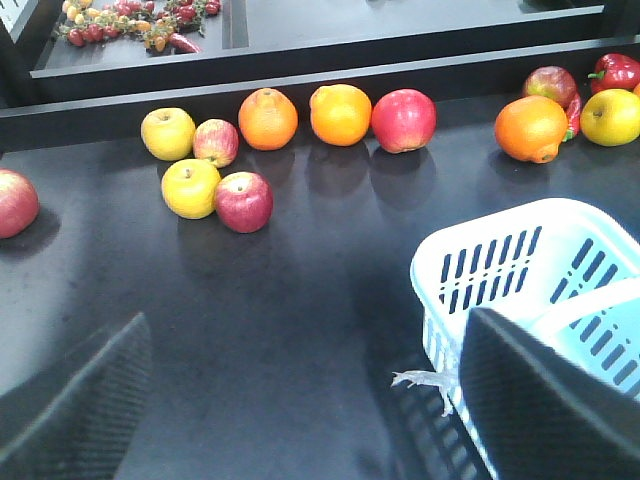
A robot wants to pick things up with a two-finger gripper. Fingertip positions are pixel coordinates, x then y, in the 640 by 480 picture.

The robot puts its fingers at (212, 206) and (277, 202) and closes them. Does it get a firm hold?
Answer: Yes

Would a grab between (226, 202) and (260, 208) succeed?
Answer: No

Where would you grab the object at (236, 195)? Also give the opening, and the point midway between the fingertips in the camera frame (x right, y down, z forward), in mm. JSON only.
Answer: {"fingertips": [[211, 211], [278, 197]], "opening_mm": 90, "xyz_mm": [-80, -21, 650]}

